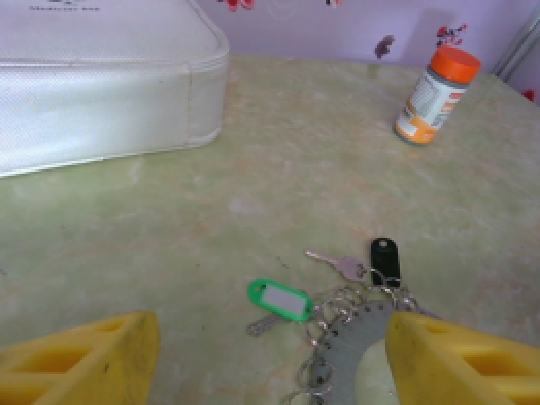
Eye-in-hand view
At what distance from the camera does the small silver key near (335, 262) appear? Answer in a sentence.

I'd estimate 276 mm.

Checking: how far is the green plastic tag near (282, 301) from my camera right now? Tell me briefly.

Roughly 241 mm.

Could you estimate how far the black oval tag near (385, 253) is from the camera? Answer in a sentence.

The depth is 289 mm.

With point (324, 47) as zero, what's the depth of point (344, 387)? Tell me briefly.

Around -362 mm, I think.

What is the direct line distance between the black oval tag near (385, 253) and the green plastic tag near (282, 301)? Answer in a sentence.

They're about 105 mm apart.

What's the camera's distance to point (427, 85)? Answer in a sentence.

I'd estimate 389 mm.

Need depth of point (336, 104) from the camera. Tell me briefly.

465 mm.

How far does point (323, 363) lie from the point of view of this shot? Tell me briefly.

Somewhere near 219 mm.

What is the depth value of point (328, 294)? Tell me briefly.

Depth: 255 mm.

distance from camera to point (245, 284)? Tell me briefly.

Close to 246 mm.

